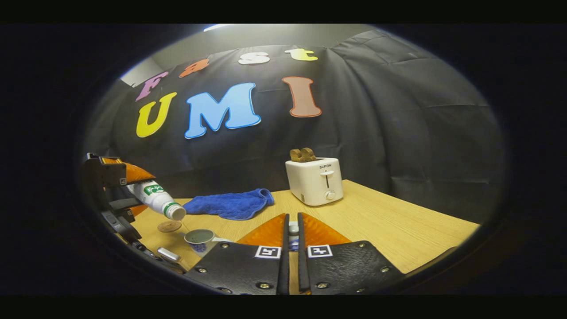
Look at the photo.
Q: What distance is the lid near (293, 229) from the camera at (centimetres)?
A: 10.7 cm
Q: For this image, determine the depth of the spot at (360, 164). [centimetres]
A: 56.9 cm
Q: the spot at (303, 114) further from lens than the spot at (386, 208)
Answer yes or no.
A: yes
